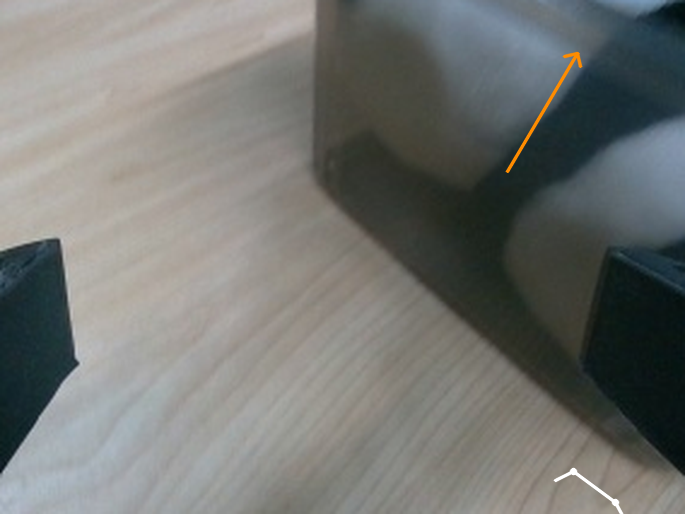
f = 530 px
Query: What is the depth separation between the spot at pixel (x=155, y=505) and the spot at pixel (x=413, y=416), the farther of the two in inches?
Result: 1.3 inches farther.
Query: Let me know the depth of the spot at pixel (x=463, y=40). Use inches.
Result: Looks like 6.2 inches.
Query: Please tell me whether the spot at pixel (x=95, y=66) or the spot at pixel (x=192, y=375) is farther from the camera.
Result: It's the spot at pixel (x=95, y=66).
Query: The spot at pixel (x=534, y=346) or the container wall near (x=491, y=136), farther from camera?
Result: The more distant is the spot at pixel (x=534, y=346).
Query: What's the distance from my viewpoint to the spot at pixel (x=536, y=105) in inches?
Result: The depth is 6.1 inches.
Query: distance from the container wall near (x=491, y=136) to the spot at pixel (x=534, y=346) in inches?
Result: My estimate is 3.1 inches.
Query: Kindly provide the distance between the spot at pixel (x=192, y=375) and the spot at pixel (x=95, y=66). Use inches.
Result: Just about 8.0 inches.
